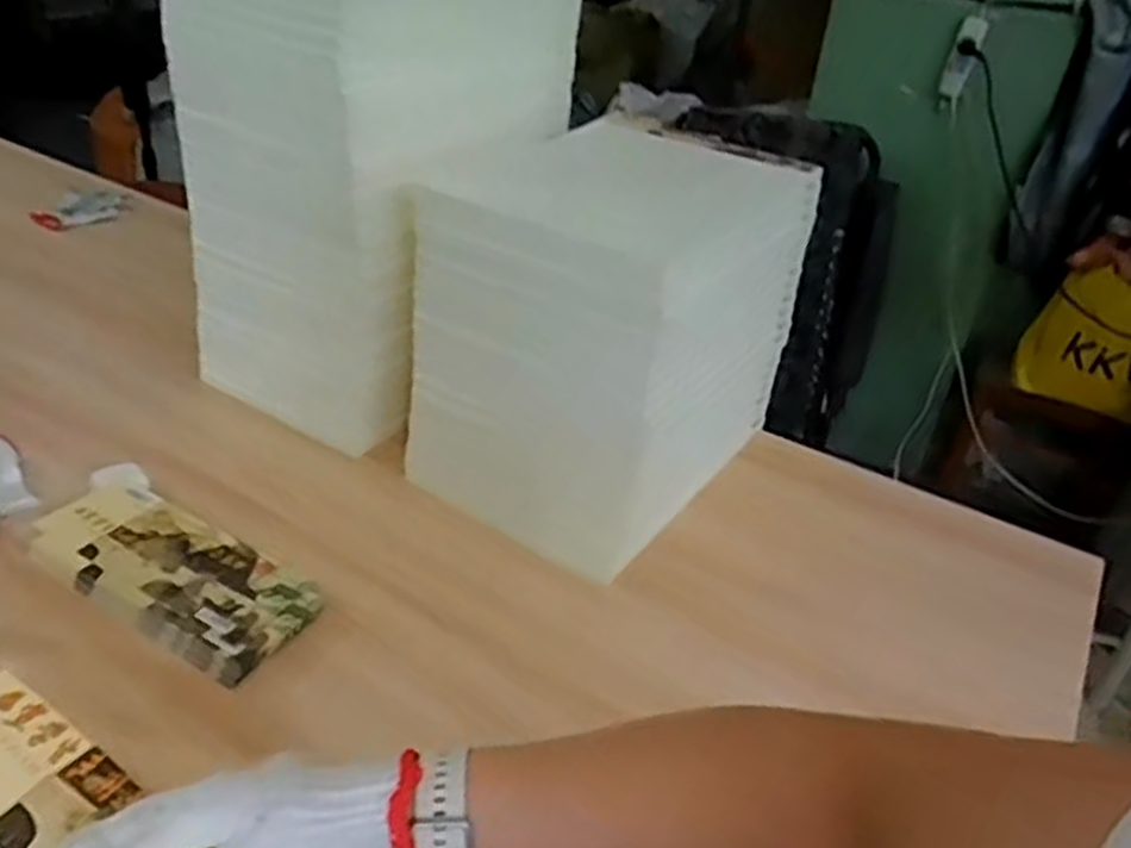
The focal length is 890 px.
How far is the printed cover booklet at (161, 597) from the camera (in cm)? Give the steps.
Endpoints: (66, 504), (287, 643)
Physical size ≈ 23.5 cm
Apparent size = √((287 - 66)² + (643 - 504)²) = 261 px
Depth = focal length × physical size / apparent size = 890 × 23.5 / 261 = 80.1 cm
